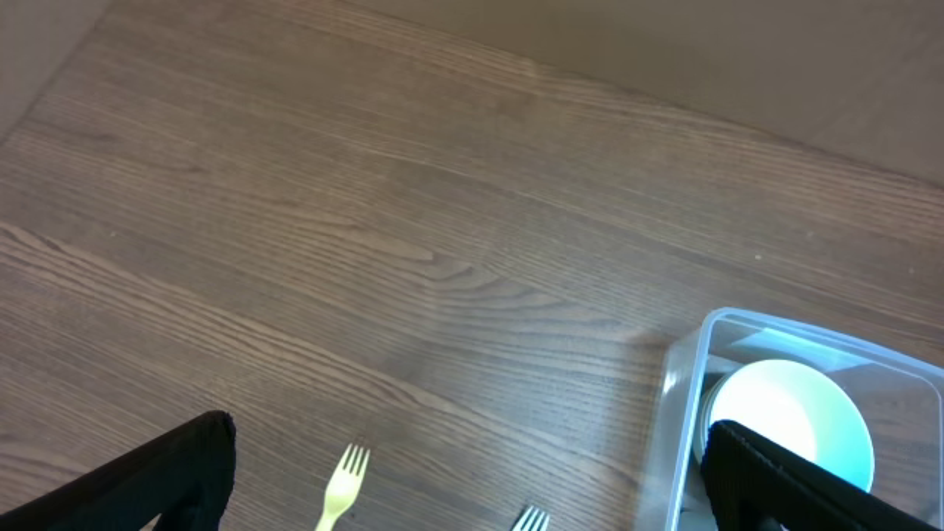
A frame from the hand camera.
Lining up the fingers on the fork located at (345, 481) means moving them 10.7 centimetres to the left and 26.4 centimetres down.
With respect to the fingers, the container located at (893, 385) is located on the right.
The approach-axis offset between the TCP and the fork located at (345, 481) is 20.7 centimetres.
The approach-axis offset between the TCP and the container is 21.5 centimetres.
